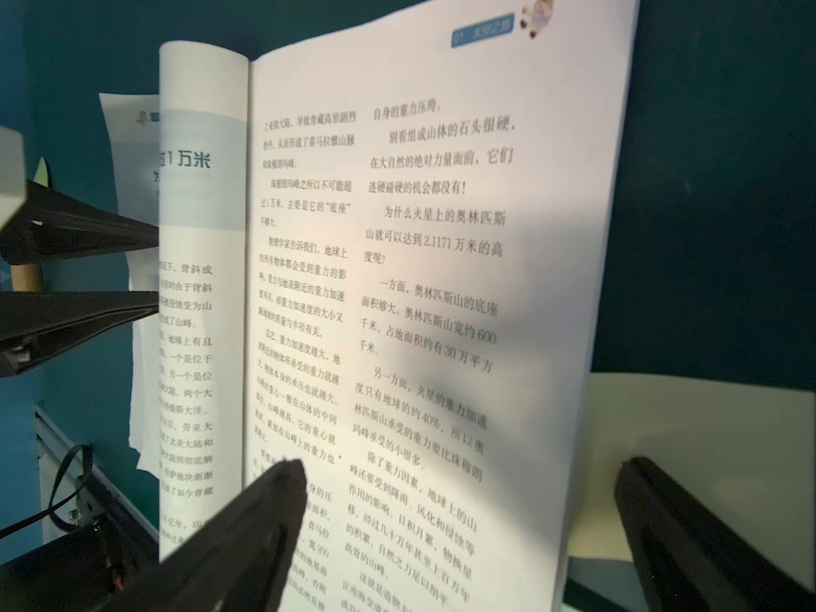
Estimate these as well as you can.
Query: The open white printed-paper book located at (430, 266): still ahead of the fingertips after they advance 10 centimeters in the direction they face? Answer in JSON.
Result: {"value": false}
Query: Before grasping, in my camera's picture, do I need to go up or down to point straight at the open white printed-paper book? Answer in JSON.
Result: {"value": "up"}
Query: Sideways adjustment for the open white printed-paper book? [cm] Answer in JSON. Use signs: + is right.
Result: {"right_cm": -0.9}
